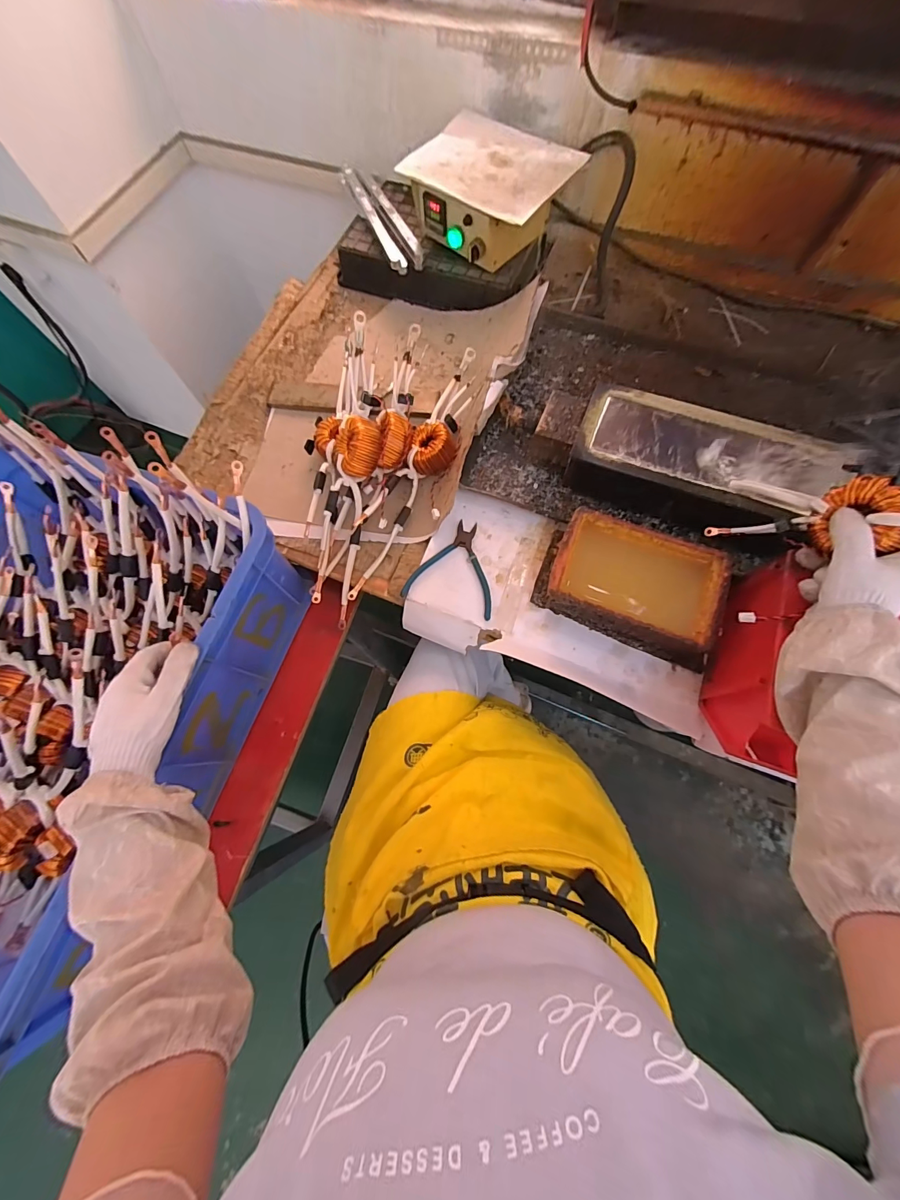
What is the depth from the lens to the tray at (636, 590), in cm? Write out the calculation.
Edges: (551, 558), (721, 616)
Actual size across the line of sight ≈ 23.3 cm
Apparent size = √((721 - 551)² + (616 - 558)²) = 180 px
Focal length ≈ 410 px
Depth = focal length · actual size / apparent size = 410 · 23.3 / 180 = 53.1 cm
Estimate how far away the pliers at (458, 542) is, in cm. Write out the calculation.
Edges: (476, 524), (402, 598)
Actual size across the line of sight ≈ 15.0 cm
Apparent size = √((476 - 402)² + (598 - 524)²) = 105 px
Depth = focal length · actual size / apparent size = 410 · 15.0 / 105 = 58.6 cm
